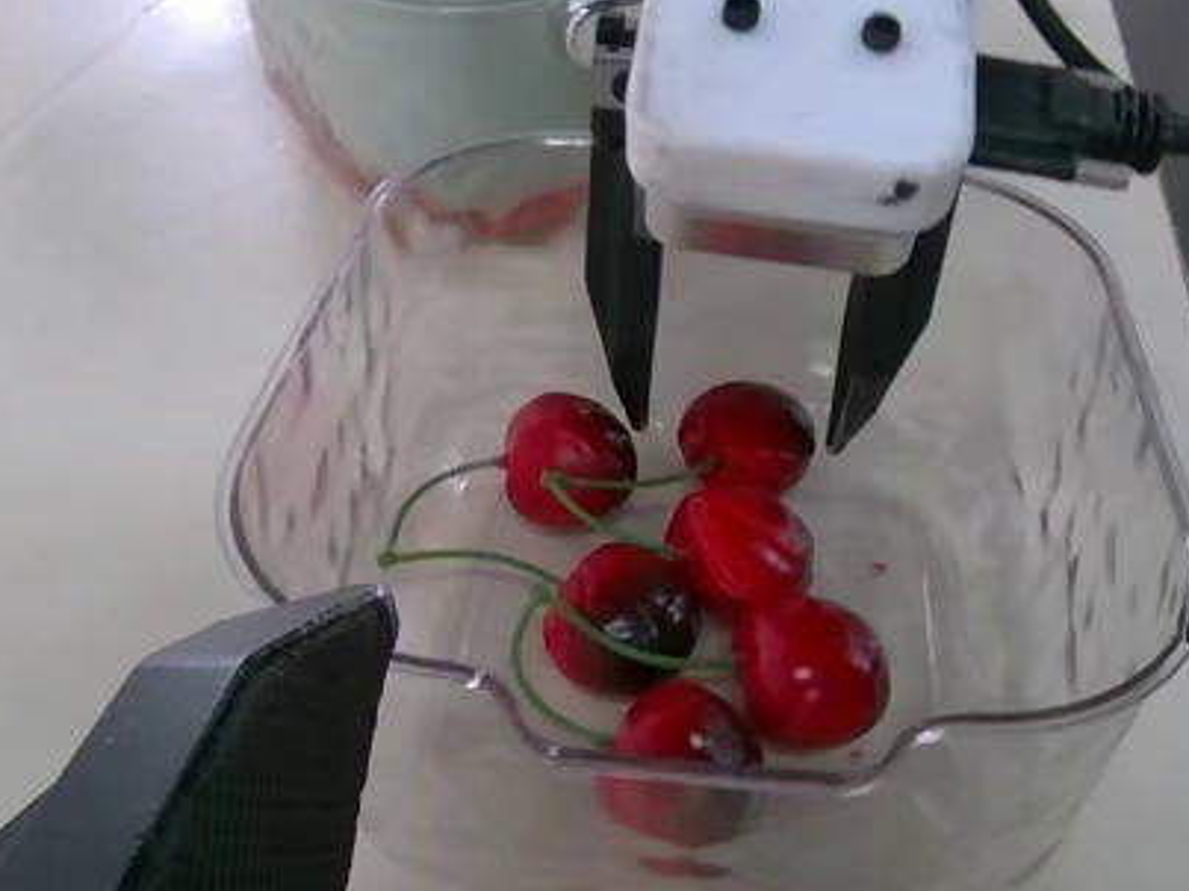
Prompt: How wide is the cherry at (812, 668) where the fingers would close on it (centimetres)?
Response: I'd put it at 2.7 centimeters.

